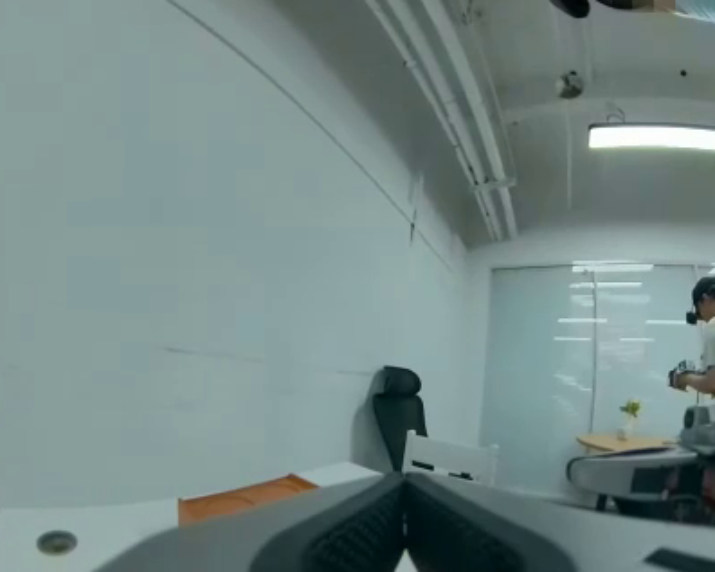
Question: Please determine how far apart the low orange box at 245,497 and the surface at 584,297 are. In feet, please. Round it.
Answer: 10

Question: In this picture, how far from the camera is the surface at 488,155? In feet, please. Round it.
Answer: 6

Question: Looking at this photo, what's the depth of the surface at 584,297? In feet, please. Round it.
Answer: 7

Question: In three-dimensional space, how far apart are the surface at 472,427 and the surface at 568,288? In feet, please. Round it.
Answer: 6

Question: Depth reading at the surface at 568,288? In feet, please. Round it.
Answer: 7

